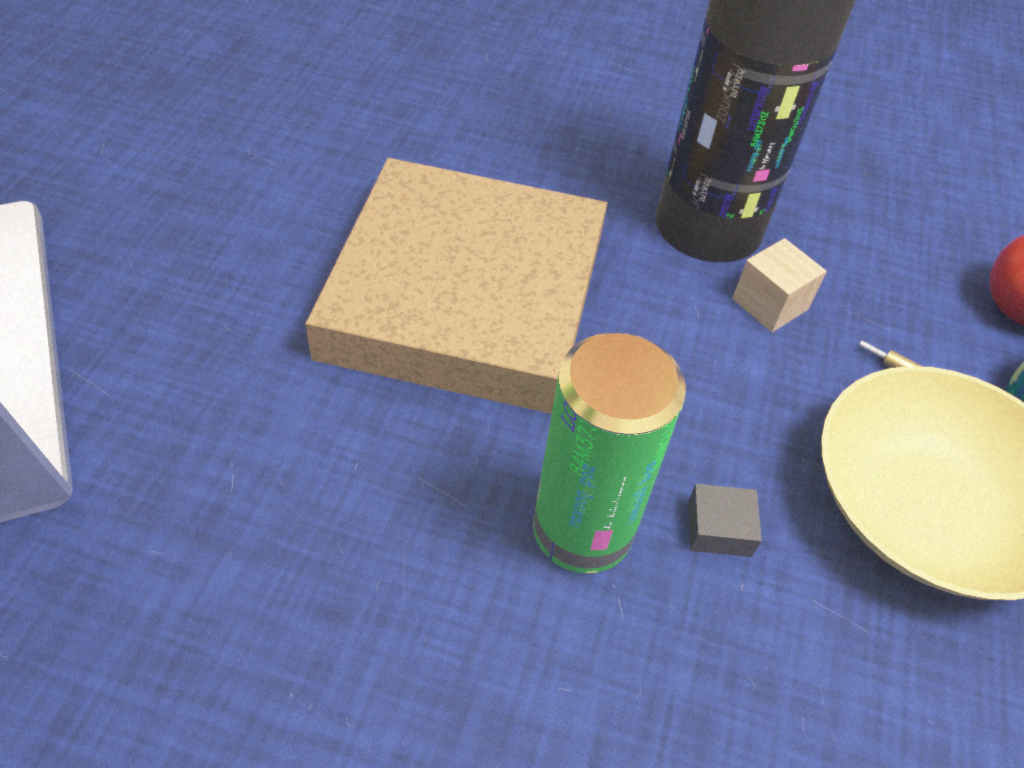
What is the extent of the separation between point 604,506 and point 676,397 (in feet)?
0.219

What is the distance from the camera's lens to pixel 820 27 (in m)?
0.478

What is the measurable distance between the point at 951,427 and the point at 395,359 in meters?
0.322

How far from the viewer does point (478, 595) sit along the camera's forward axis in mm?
455

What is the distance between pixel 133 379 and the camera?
521 mm

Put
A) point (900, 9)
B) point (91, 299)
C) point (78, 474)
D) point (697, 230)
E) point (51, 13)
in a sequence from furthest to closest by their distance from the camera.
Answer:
point (900, 9), point (51, 13), point (697, 230), point (91, 299), point (78, 474)

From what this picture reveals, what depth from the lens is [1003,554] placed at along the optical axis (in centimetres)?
48.1

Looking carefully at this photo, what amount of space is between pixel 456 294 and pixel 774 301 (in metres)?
0.197

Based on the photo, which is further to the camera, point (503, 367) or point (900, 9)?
point (900, 9)

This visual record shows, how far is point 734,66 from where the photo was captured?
50.3 cm

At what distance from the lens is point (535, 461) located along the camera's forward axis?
50.5 cm

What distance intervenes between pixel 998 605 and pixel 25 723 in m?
0.474

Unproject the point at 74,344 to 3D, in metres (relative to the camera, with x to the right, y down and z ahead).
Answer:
(-0.257, -0.023, 0.534)

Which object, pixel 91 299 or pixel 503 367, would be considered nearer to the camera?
pixel 503 367

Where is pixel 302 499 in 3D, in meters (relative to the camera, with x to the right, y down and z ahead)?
(-0.111, 0.061, 0.481)

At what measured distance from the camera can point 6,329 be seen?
522 mm

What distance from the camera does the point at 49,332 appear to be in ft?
1.720
